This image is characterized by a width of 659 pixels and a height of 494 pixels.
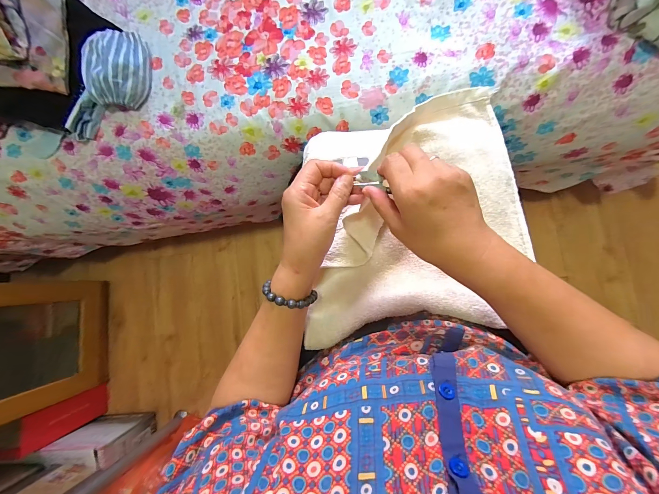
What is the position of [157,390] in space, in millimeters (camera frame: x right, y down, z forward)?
(-615, 514, 1017)

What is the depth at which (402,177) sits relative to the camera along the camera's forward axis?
24.3 centimetres

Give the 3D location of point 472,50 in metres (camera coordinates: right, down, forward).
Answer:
(0.219, -0.301, 0.435)

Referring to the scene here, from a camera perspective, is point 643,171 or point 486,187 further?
point 643,171

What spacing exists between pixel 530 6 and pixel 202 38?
52.4cm

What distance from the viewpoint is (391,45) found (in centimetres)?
45.4

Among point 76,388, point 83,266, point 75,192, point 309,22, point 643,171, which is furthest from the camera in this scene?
point 83,266

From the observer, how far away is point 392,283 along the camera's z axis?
1.316ft

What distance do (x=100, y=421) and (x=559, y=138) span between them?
146.9cm

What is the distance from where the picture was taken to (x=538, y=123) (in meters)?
0.47

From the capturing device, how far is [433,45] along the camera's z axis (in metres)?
0.45

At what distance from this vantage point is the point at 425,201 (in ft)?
0.78

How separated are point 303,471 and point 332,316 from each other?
0.20 meters

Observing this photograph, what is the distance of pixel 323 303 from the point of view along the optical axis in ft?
1.32

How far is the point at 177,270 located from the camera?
1014 millimetres

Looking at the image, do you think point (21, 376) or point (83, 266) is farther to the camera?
point (83, 266)

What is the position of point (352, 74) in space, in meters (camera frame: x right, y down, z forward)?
(0.037, -0.281, 0.462)

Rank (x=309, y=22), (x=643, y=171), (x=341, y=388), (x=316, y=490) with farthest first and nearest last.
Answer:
(x=643, y=171) → (x=309, y=22) → (x=341, y=388) → (x=316, y=490)

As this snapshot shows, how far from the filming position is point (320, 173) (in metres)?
0.30

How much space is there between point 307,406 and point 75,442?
3.539 feet

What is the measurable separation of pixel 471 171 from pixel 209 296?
0.91 metres

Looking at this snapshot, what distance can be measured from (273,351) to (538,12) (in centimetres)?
60.5

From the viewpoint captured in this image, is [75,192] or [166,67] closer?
[166,67]
